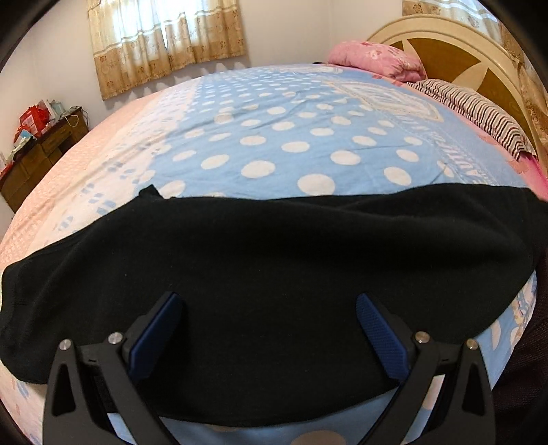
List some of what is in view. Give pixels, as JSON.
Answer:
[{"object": "cluttered wooden dresser", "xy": [41, 151]}, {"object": "striped pillow", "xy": [480, 116]}, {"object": "cream headboard", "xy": [445, 38]}]

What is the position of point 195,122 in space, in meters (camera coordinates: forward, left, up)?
(0.322, 0.129, 0.199)

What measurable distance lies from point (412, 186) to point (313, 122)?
0.566 feet

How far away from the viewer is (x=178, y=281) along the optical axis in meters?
0.12

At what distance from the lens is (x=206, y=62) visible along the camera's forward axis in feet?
4.93

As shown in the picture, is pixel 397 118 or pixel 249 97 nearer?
pixel 397 118

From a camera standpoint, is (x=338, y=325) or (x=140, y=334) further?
(x=338, y=325)

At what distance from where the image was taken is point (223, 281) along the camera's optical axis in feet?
0.37

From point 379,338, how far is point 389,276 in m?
0.04

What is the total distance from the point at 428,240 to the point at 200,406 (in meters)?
0.16

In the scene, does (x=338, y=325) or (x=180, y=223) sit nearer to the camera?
(x=338, y=325)

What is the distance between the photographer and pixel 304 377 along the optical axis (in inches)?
3.08

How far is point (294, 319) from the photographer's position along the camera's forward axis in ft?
0.32

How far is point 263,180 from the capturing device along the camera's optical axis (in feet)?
0.60

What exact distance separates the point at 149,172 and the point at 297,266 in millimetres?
219

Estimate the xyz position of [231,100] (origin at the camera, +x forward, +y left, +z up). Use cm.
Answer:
(40.4, 8.3, 30.4)

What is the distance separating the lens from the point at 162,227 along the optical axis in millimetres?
128

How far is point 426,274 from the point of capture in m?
0.10
